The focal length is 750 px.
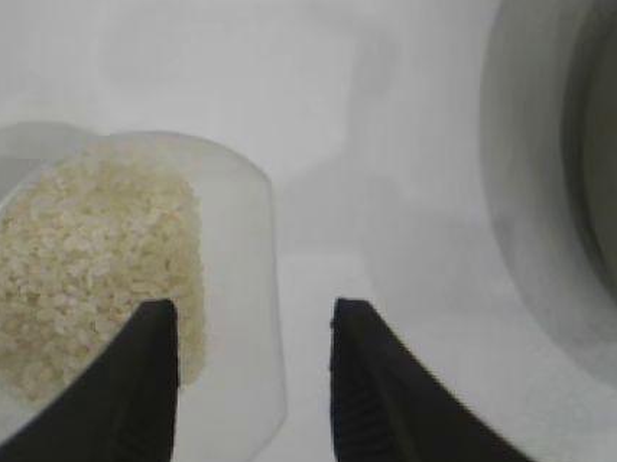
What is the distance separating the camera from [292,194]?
25.3 cm

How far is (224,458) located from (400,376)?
0.528 feet

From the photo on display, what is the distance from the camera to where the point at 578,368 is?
12.46 inches

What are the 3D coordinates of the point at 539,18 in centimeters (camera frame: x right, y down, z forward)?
(9.2, -8.5, 30.1)

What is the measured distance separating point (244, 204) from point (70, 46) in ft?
0.24

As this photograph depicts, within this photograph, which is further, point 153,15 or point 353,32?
point 353,32

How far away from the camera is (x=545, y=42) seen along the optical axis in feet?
0.99

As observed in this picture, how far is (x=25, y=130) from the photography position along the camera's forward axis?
20.9 cm

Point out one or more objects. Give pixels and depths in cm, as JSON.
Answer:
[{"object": "rice", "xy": [83, 276], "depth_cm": 16.8}]

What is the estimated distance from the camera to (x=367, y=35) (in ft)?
0.88

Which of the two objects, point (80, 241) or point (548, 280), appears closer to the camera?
point (80, 241)

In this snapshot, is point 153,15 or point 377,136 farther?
point 377,136

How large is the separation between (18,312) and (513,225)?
198 millimetres

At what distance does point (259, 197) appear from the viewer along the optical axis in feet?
0.80

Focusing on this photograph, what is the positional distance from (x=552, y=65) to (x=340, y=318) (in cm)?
22.2

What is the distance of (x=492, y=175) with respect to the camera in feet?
0.96

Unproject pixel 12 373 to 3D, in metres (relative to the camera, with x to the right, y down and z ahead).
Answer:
(-0.066, 0.032, 0.164)

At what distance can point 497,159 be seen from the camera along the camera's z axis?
0.960 ft
